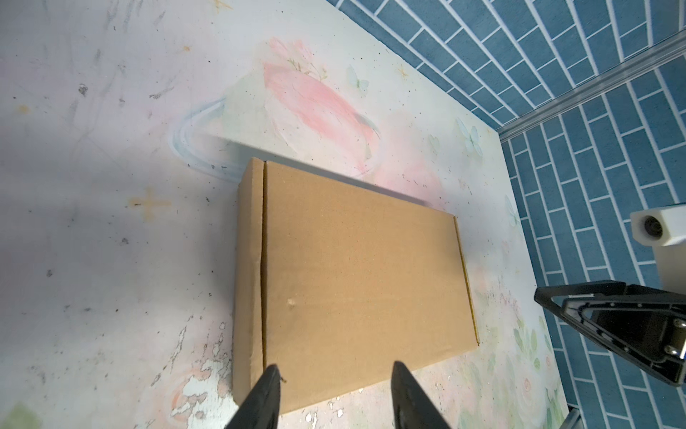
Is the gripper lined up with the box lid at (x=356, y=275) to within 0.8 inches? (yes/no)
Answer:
No.
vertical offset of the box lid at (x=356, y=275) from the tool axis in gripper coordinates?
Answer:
You'd move 3.6 centimetres down.
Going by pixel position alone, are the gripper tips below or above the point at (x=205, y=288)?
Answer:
In the image, the gripper tips are below the point at (x=205, y=288).
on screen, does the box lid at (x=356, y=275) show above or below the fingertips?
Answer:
The box lid at (x=356, y=275) appears above the fingertips in the photo.
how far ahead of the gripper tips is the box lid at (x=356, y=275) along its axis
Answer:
Close to 11.1 centimetres.
